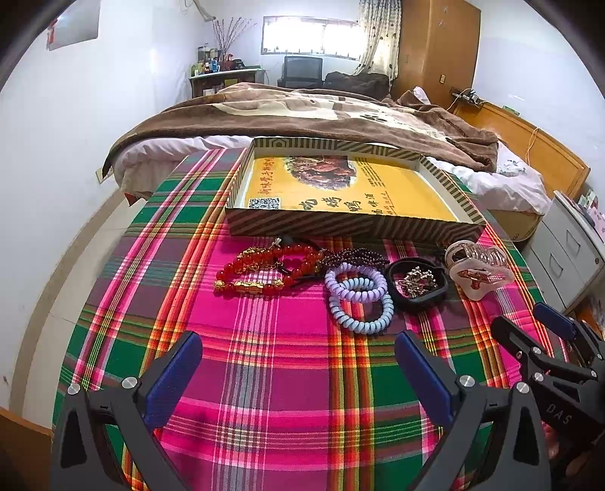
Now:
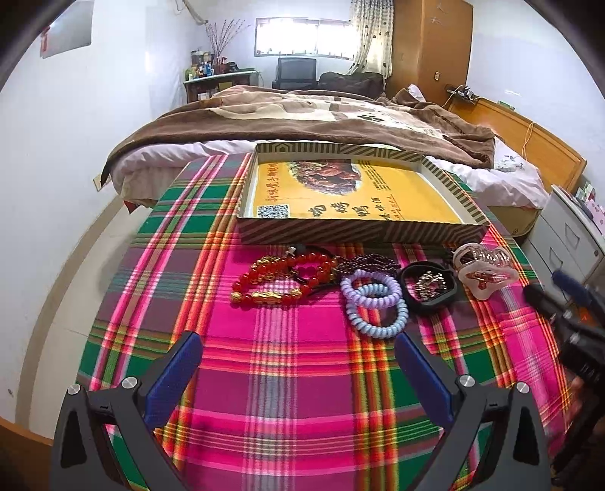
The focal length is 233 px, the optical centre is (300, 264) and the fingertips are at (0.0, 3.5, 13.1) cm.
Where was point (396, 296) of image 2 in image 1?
[381, 290]
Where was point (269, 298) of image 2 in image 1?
[251, 288]
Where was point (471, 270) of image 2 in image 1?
[463, 268]
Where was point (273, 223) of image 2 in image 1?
[261, 214]
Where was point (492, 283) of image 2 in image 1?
[486, 283]
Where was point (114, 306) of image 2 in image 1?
[103, 291]
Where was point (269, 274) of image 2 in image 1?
[253, 264]
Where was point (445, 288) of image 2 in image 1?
[435, 285]
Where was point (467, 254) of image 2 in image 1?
[460, 252]
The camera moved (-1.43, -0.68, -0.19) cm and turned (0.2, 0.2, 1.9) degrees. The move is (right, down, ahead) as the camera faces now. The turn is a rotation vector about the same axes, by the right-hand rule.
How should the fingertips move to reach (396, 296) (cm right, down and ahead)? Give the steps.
In image 1: (381, 290)
Lens distortion: too large to triangulate
Depth ≈ 17.5 cm
Right of the camera ≈ 7.8 cm
Down from the camera ≈ 2.6 cm
From the fingertips = (right, down, depth) − fingertips = (7.8, 2.6, 17.5) − (0.0, 3.5, 13.1) = (7.8, -0.9, 4.4) cm
Is that point where the fingertips would close? no
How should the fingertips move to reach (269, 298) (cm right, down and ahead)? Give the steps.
In image 1: (251, 288)
Lens distortion: small
With the camera's turn undone = (251, 288) rotated by (-0.2, -0.2, -1.9) degrees = (251, 290)
Shift in x = 251 − 269 = -18 px
Pixels from centre = 251 − 300 = -49 px
Depth = (focal length × move right − pixels from centre × move ahead) ÷ shift = (233 × (-1.43) − (-49) × (-0.19)) ÷ (-18) = (-333.19 − 9.31) ÷ (-18) = -342.5 ÷ (-18) = 19.0 cm
Right of the camera = (x − centre x) × depth ÷ focal length = (269 − 300) × 19.0 ÷ 233 = -2.5 cm
Down from the camera = (y − centre y) × depth ÷ focal length = (298 − 264) × 19.0 ÷ 233 = 2.8 cm
From the fingertips = (right, down, depth) − fingertips = (-2.5, 2.8, 19.0) − (0.0, 3.5, 13.1) = (-2.5, -0.7, 5.9) cm
Is that point where the fingertips would close? no
